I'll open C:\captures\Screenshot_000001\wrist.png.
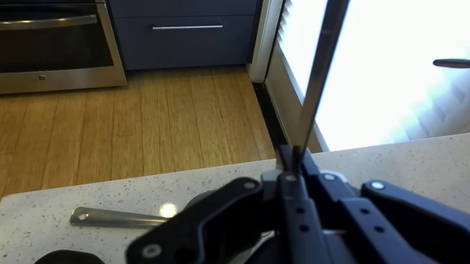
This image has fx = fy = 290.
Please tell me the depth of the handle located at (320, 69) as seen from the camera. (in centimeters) 12.3 cm.
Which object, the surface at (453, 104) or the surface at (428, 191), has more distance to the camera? The surface at (453, 104).
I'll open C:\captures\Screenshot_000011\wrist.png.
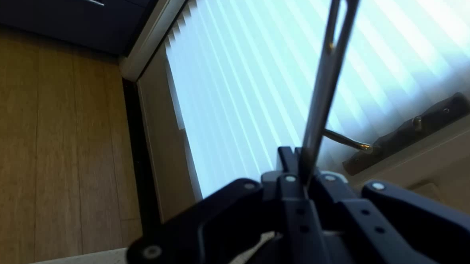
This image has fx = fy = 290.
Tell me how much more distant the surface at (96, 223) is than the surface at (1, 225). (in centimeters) 16.7 cm.
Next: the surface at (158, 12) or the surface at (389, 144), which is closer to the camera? The surface at (389, 144).
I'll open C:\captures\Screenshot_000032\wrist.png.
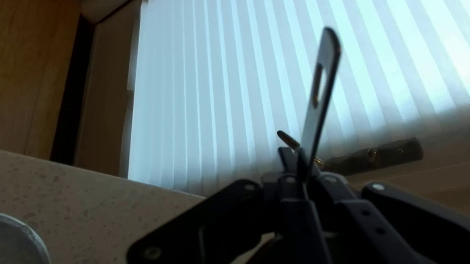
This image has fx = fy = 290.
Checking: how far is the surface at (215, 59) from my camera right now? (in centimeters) 83.3 cm.
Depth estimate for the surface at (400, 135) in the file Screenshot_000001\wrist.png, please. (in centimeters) 70.2 cm.
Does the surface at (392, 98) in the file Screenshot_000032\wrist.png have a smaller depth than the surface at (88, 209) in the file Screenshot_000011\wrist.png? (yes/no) Yes.
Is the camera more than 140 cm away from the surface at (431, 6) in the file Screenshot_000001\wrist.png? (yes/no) No.
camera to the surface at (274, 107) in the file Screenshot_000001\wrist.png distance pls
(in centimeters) 158.9 cm.
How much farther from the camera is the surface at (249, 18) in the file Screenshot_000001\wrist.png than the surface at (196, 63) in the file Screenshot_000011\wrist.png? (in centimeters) 37.3 cm.
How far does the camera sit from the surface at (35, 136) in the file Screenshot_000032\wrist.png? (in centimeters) 101.5 cm.
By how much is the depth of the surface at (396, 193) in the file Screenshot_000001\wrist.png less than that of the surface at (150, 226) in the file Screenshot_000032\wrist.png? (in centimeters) 9.4 cm.
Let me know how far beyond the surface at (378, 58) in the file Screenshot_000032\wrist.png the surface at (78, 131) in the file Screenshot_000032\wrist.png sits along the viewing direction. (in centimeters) 55.1 cm.
